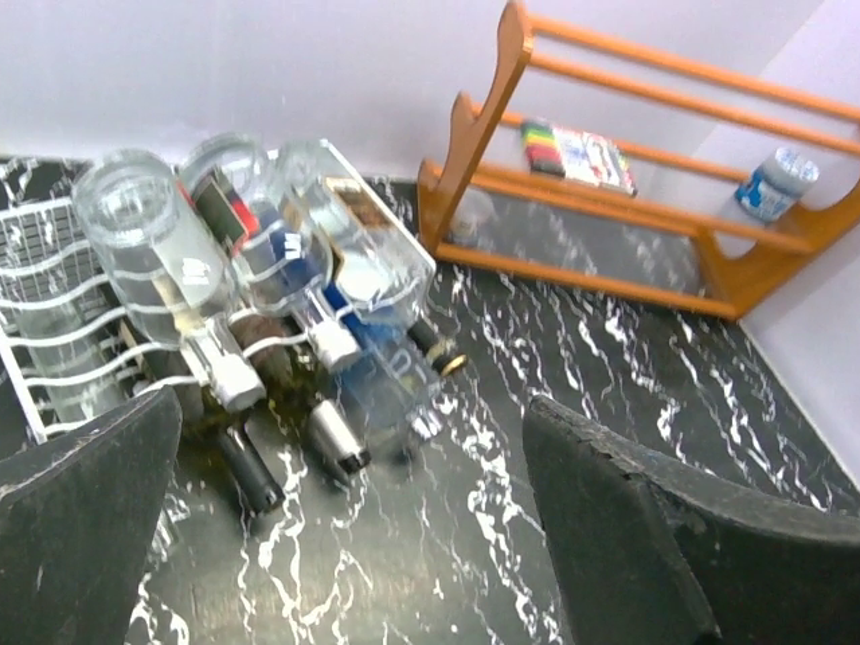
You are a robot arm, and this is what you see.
In the depth comparison of the silver cap at (332,341) and the rack at (749,276), the closer one is the silver cap.
The bottle at (163,261) is approximately 8.6 centimetres in width.
In camera coordinates, the bottle at (163,261) has a depth of 44.9 centimetres.
